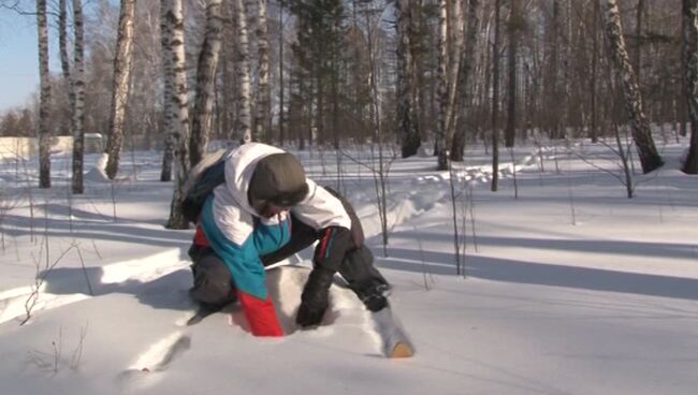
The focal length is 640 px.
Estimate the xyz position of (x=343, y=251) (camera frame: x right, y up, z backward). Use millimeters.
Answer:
(-29, -262, -3100)

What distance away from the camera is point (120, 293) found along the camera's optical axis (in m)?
3.33

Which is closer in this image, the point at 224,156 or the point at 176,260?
the point at 224,156

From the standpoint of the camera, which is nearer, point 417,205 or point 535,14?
point 417,205

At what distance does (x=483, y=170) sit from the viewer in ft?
37.3

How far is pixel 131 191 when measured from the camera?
34.8 feet

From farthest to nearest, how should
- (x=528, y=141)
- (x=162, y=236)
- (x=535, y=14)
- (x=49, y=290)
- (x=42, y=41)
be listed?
(x=535, y=14) → (x=528, y=141) → (x=42, y=41) → (x=162, y=236) → (x=49, y=290)

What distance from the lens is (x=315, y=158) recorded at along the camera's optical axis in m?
16.8

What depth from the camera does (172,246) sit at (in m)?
5.32

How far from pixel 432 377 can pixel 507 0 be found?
8824 mm

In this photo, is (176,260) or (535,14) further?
(535,14)

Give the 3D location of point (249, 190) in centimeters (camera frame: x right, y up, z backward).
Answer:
(-43, 3, -279)

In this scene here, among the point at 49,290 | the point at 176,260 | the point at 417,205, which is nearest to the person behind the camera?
the point at 49,290

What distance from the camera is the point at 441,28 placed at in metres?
12.4

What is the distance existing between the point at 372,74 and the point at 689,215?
3.08m

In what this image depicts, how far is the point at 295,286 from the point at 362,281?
0.36 m

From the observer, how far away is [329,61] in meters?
25.2

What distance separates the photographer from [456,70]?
12.7 metres

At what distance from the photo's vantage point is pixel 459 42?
12828 mm

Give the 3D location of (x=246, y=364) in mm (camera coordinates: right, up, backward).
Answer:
(-381, -621, -2387)

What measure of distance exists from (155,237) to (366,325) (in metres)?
3.56

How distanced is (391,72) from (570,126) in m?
9.49

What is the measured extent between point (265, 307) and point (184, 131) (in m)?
3.98
